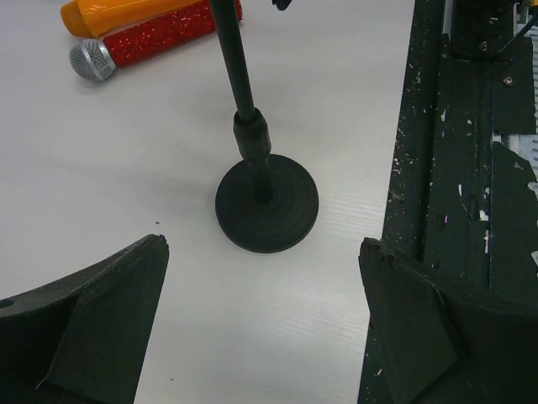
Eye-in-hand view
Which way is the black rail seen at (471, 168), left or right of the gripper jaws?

right

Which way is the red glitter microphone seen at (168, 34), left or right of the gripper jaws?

left

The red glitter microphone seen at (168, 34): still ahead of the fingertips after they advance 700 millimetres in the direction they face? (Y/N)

N

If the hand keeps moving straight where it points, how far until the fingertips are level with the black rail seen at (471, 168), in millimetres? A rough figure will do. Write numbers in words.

one hundred seventy millimetres

